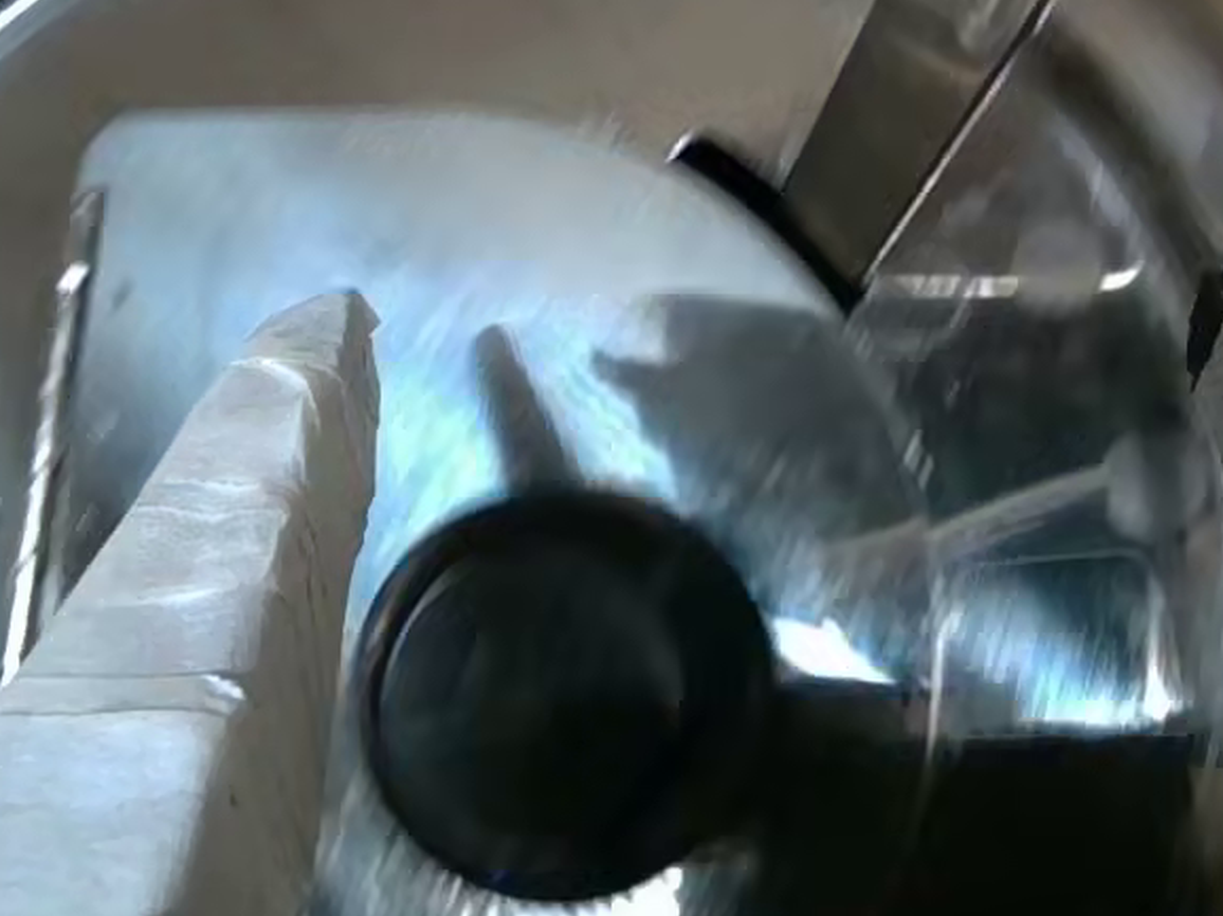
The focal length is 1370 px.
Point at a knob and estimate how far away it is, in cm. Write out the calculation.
Pixel: (566, 699)
Edges: (379, 793), (748, 591)
Span in the image = √((748 − 379)² + (793 − 591)²) = 421 px
Physical span ≈ 3.1 cm
Distance = focal length × physical span / span in the image = 1370 × 3.1 / 421 = 10.1 cm
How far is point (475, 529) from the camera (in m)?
0.10
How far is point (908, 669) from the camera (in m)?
0.10
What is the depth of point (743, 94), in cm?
16.5
